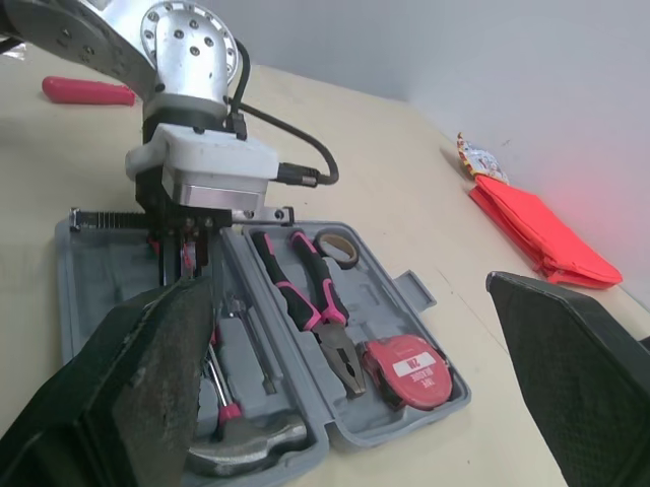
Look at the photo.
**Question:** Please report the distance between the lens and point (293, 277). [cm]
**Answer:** The camera is 31.9 cm from point (293, 277).

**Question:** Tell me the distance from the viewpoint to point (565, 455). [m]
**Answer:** It's roughly 0.070 m from the lens.

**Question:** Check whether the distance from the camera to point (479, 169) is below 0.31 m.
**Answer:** No

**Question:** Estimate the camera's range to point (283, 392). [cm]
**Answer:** It's roughly 23.4 cm from the lens.

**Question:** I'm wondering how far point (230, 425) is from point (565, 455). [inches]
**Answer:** They're about 6.8 in apart.

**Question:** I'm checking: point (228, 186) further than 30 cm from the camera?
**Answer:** No

